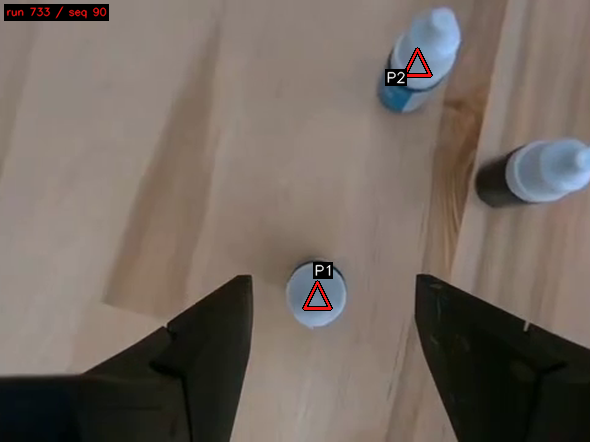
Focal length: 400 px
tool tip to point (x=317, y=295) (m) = 0.007
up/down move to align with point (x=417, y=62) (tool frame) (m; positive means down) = -0.058
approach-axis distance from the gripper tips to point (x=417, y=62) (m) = 0.023
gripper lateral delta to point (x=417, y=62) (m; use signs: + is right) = 0.022
